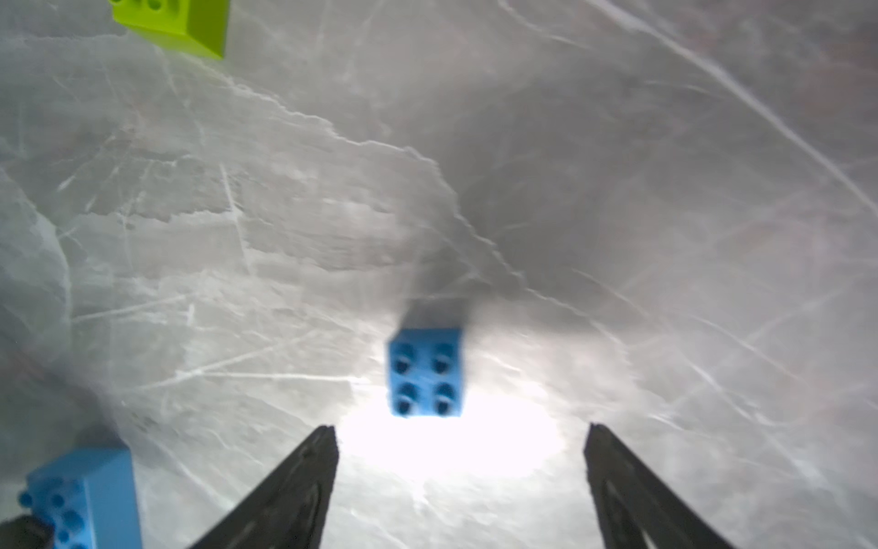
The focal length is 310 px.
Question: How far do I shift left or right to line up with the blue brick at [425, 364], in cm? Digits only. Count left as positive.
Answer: 1.2

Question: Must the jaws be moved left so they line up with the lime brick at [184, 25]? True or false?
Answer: True

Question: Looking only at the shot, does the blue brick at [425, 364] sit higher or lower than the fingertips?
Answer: Higher

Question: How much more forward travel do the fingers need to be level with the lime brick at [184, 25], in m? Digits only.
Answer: 0.086

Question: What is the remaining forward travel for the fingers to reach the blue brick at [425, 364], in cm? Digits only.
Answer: 3.4

